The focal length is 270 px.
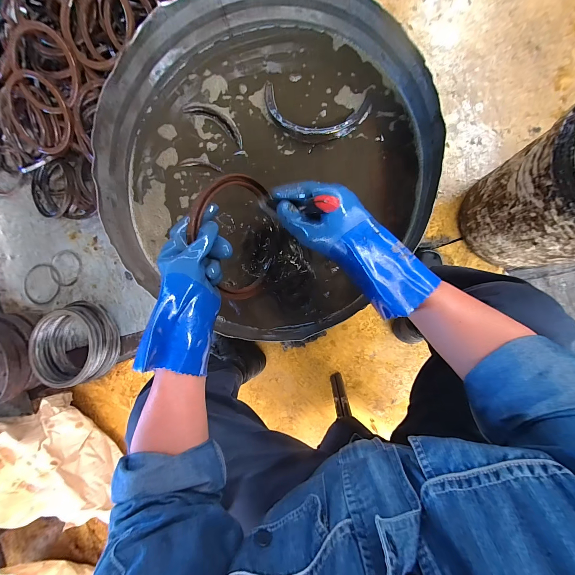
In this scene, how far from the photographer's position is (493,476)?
191 millimetres

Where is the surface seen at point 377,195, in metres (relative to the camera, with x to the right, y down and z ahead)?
(0.163, -0.168, 0.483)

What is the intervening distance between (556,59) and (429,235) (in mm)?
552

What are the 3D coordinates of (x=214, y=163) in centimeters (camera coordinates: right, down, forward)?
(-13.8, -23.6, 50.6)

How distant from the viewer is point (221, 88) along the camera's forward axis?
0.509 m

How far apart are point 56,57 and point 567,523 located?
1.280 meters

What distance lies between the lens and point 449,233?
0.723 meters

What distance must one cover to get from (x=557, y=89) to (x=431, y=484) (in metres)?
1.024

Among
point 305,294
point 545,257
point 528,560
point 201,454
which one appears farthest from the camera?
point 545,257

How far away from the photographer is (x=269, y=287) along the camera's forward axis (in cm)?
48.8

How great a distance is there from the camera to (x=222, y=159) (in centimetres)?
50.6

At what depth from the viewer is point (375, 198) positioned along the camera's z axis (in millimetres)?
484

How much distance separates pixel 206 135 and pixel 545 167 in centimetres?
59.5

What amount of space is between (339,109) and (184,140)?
0.298 metres

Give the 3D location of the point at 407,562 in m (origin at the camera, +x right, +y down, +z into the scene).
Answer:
(0.079, 0.181, 0.175)

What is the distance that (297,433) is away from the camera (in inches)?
31.33

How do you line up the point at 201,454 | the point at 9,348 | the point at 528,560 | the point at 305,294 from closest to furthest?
the point at 528,560 < the point at 201,454 < the point at 305,294 < the point at 9,348

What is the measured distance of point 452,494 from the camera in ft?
0.635

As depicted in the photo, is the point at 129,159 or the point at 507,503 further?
the point at 129,159

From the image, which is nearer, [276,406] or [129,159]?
[129,159]

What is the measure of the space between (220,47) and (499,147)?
0.725 metres

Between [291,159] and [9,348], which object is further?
[9,348]

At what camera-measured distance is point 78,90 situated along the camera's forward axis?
27.91 inches
